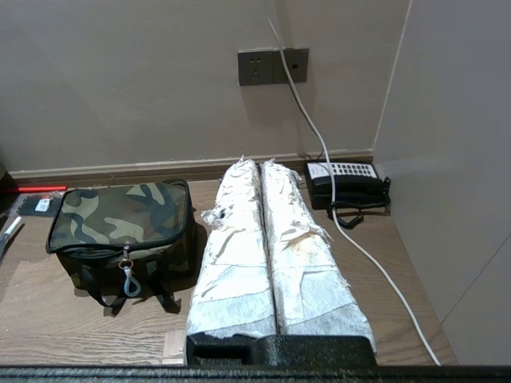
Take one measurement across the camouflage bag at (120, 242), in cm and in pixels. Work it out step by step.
Physical span ≈ 28.8 cm
Edges: (120, 186), (122, 304)
Apparent span = √((122 − 120)² + (304 − 186)²) = 118 px
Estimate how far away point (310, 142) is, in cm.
104.0
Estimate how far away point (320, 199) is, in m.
0.97
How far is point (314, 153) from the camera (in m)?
1.07
